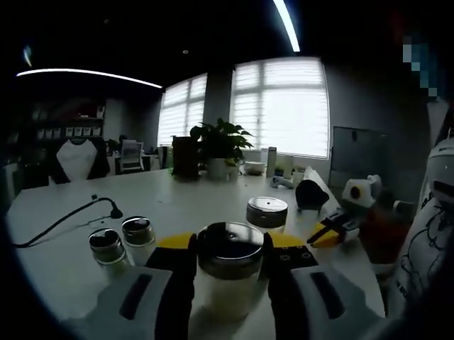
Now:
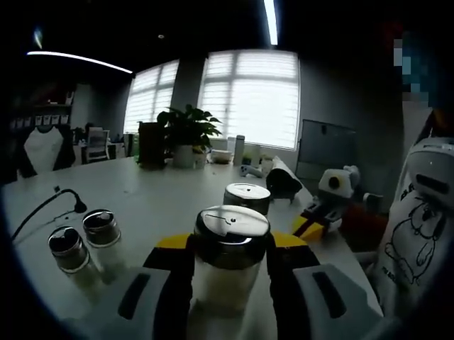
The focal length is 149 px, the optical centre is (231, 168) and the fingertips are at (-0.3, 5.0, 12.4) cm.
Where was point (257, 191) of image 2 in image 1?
[276, 204]
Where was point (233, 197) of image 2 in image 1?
[253, 210]
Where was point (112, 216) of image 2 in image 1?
[148, 222]
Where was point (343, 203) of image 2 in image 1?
[363, 213]
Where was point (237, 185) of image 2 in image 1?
[258, 199]
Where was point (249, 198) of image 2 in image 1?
[267, 211]
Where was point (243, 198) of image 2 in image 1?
[262, 211]
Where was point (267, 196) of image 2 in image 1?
[284, 209]
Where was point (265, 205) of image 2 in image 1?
[283, 217]
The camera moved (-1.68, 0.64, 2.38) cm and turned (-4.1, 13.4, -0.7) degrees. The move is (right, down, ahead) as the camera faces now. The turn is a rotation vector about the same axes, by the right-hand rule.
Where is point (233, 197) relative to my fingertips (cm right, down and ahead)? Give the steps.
Match in image 1: (253, 210)
Lens distortion: too large to triangulate
Estimated depth ≈ 15.6 cm
Right of the camera ≈ 0.2 cm
Down from the camera ≈ 3.2 cm
Offset = (right, down, depth) - fingertips = (0.2, 3.2, 15.6) - (-0.3, 5.0, 12.4) = (0.5, -1.8, 3.2) cm
Would closing now pinch that exact spot? no
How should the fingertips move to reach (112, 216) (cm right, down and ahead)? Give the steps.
Match in image 1: (148, 222)
Lens distortion: too large to triangulate
Estimated depth ≈ 12.3 cm
Right of the camera ≈ -13.6 cm
Down from the camera ≈ 5.5 cm
Offset = (right, down, depth) - fingertips = (-13.6, 5.5, 12.3) - (-0.3, 5.0, 12.4) = (-13.3, 0.5, -0.1) cm
Would closing now pinch that exact spot? no
